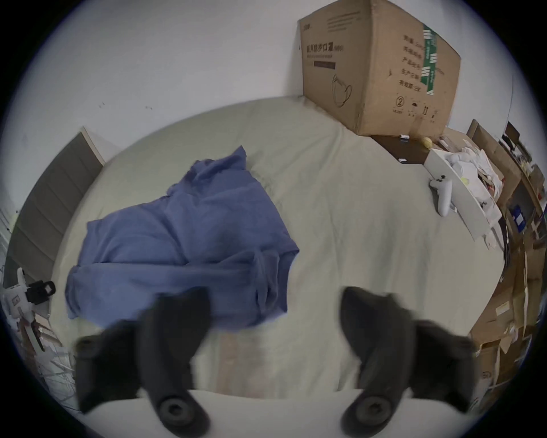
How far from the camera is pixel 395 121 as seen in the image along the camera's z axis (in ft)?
1.242

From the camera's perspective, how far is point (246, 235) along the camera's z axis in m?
0.240

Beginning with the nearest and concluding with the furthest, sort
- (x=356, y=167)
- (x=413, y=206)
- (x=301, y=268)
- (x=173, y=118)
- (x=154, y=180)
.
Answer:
(x=301, y=268)
(x=413, y=206)
(x=356, y=167)
(x=154, y=180)
(x=173, y=118)

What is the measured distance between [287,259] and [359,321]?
152 mm

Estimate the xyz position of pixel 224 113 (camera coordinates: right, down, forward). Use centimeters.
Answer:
(-23.6, -51.0, 65.0)

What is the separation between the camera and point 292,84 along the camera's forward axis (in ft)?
2.360

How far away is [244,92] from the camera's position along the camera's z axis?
718 mm

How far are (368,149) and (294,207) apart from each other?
0.988 feet

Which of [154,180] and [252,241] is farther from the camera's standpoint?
[154,180]

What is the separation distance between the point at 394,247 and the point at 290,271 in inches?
6.87

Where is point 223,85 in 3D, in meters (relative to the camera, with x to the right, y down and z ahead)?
(-0.273, -0.730, 0.660)

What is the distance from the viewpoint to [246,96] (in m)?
0.738

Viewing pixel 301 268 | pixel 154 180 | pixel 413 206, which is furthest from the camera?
pixel 154 180

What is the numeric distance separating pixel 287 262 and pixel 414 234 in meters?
0.236

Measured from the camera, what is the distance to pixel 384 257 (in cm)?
20.5

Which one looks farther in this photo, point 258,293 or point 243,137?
point 243,137

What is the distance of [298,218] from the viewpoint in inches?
10.28

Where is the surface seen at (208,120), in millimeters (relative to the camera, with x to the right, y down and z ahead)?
(-292, -446, 609)

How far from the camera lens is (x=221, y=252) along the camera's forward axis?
0.743ft

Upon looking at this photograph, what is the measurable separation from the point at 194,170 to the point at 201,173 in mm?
35

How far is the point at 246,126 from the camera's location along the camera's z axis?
500mm

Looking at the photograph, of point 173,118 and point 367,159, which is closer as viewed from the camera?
point 367,159

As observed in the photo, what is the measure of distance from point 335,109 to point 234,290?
672 millimetres
